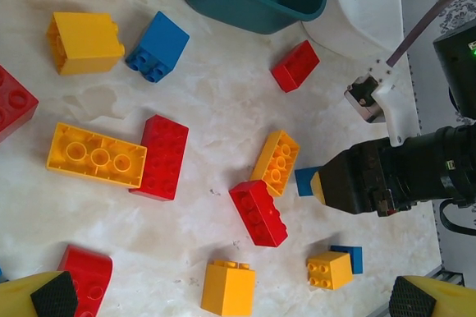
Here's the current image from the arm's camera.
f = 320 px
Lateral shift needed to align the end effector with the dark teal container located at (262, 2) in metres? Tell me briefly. From here, 0.025 m to the right.
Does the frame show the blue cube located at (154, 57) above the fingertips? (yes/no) Yes.
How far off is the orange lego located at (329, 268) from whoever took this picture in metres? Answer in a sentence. It's 0.347 m away.
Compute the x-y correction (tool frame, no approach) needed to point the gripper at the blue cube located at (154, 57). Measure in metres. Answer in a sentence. That's 0.061 m to the left and 0.042 m up.
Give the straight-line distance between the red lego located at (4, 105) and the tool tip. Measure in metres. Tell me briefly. 0.171 m in a straight line.
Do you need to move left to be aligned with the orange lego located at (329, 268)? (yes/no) no
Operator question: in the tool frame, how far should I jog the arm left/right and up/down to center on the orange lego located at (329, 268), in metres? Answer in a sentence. To center the orange lego located at (329, 268) on the tool axis, the gripper moves 0.105 m to the right and 0.174 m down.
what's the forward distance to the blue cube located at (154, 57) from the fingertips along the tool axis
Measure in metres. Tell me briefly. The blue cube located at (154, 57): 0.194 m.
